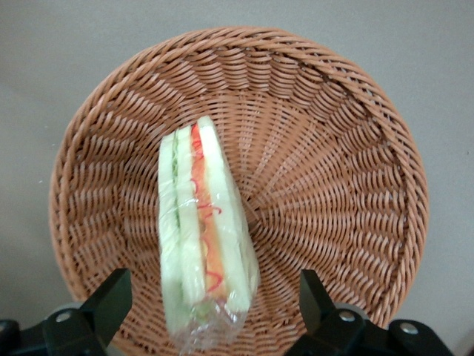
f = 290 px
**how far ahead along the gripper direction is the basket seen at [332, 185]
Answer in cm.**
10 centimeters

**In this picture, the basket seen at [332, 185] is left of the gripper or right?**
right

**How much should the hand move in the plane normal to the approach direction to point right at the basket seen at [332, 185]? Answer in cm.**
10 centimeters to the right, 3 centimeters up

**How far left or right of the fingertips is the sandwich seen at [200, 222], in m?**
0.01 meters to the left

